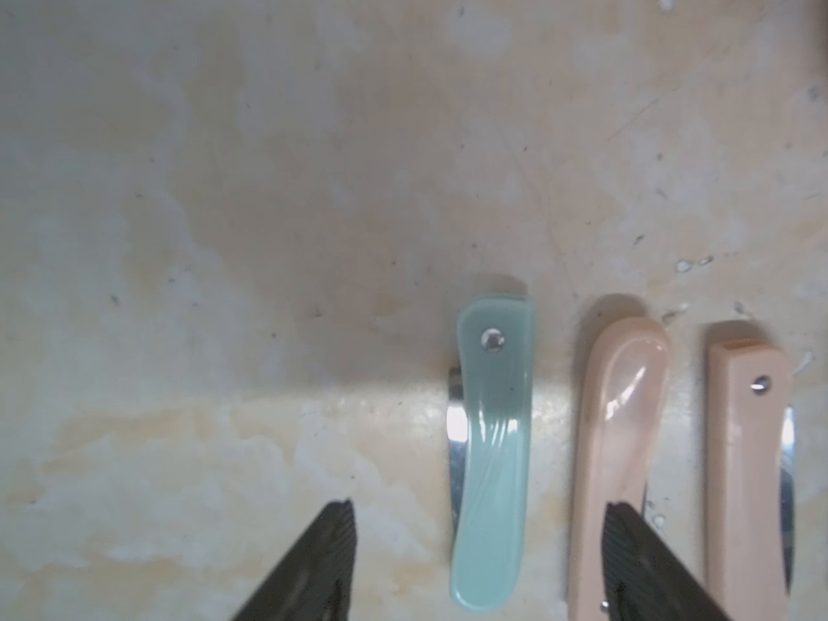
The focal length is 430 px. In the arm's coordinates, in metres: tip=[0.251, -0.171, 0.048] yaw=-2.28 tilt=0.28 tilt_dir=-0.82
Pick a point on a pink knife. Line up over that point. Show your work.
Pink knife: at (614, 428)
Where the gripper would land: (454, 416)
Gap right in the image ~ 0.045 m
Gap up in the image ~ -0.001 m
Image right, in the arm's axes = (cos(yaw), sin(yaw)) = (cos(-2.28), sin(-2.28)) = (-0.651, -0.759)
Image up, in the arm's axes = (-sin(yaw), cos(yaw)) = (0.759, -0.651)
Move = gap right * image right + gap up * image up = 0.045 * (-0.651, -0.759) + (-0.001) * (0.759, -0.651) = (-0.030, -0.034) m
New position = tip + move = (0.251, -0.171) + (-0.030, -0.034) = (0.221, -0.205) m
Length of the move = sqrt((-0.030)**2 + (-0.034)**2) = 0.045 m
Lined up to begin with (within 0.02 m)? 0.045 >= 0.02, so no
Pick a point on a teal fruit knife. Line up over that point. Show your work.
Teal fruit knife: at (492, 464)
Where the gripper would land: (454, 416)
Gap right in the image ~ 0.011 m
Gap up in the image ~ -0.014 m
Image right, in the arm's axes = (cos(yaw), sin(yaw)) = (cos(-2.28), sin(-2.28)) = (-0.651, -0.759)
Image up, in the arm's axes = (-sin(yaw), cos(yaw)) = (0.759, -0.651)
Move = gap right * image right + gap up * image up = 0.011 * (-0.651, -0.759) + (-0.014) * (0.759, -0.651) = (-0.018, 0.001) m
New position = tip + move = (0.251, -0.171) + (-0.018, 0.001) = (0.233, -0.170) m
Length of the move = sqrt((-0.018)**2 + 0.001**2) = 0.018 m
Lined up to begin with (within 0.02 m)? 0.018 < 0.02, so yes
